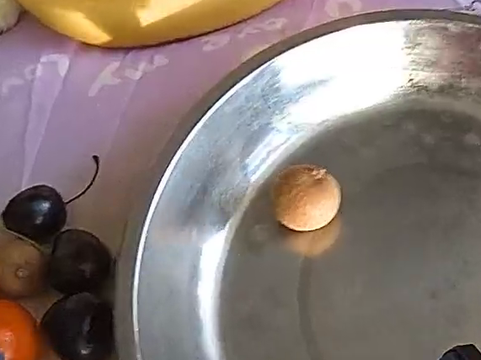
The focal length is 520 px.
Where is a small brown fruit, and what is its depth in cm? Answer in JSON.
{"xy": [307, 195], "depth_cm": 19.0}
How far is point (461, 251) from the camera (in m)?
0.190
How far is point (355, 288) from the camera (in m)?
0.191
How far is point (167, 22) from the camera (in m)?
0.265
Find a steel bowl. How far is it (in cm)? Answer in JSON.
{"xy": [275, 355], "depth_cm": 18.3}
